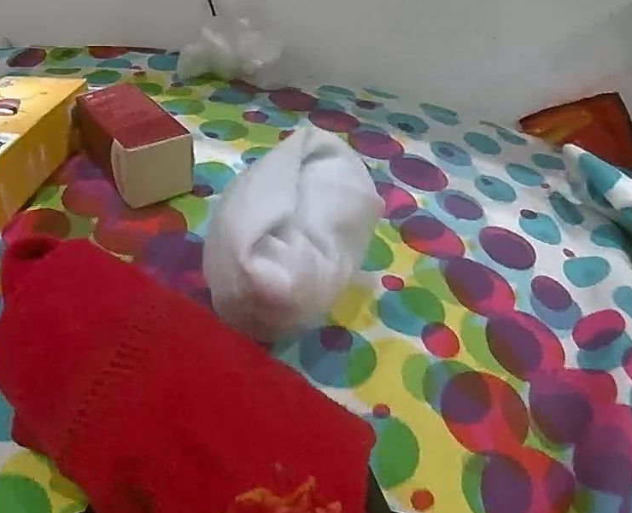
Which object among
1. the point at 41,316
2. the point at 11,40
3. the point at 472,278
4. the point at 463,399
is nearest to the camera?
the point at 41,316

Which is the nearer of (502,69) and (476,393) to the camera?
(476,393)

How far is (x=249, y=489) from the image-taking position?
83 mm

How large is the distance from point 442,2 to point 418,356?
231 millimetres

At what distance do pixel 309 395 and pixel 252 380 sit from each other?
0.013 metres

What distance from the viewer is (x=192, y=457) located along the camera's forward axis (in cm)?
8.4

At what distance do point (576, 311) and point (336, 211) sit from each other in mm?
120

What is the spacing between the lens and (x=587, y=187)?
252 millimetres

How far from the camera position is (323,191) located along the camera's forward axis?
0.146 meters

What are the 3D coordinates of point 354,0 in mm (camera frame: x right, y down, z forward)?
(28, -159, 298)

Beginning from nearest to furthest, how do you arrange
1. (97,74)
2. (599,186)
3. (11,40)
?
(599,186) → (97,74) → (11,40)

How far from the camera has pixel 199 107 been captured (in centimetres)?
27.6

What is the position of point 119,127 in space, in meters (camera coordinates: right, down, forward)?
(-0.075, -0.053, 0.193)

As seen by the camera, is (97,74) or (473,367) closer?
(473,367)

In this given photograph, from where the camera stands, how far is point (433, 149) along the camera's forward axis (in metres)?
0.280

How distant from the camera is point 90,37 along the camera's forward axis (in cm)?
32.6

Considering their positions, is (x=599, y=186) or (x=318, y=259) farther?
(x=599, y=186)

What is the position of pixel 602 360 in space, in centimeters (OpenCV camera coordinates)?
(10.5, 3.3, 16.9)

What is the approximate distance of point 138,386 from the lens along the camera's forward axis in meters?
0.089

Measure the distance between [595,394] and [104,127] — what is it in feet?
0.675

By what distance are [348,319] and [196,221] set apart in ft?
0.234

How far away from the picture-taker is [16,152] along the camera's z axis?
180 millimetres

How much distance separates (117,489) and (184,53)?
0.903 ft
